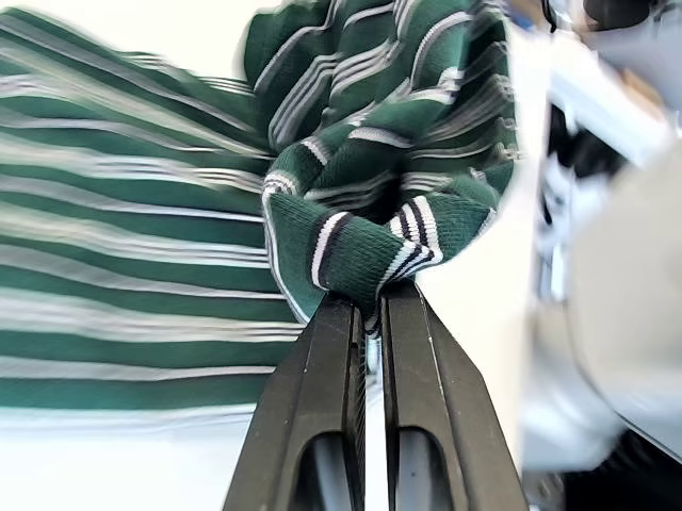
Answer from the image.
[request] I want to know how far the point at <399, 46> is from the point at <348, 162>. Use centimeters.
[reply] about 5.2 centimeters
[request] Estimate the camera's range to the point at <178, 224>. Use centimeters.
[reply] about 17.8 centimeters
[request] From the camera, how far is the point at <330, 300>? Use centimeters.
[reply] about 7.7 centimeters
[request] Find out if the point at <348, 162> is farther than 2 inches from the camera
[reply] yes
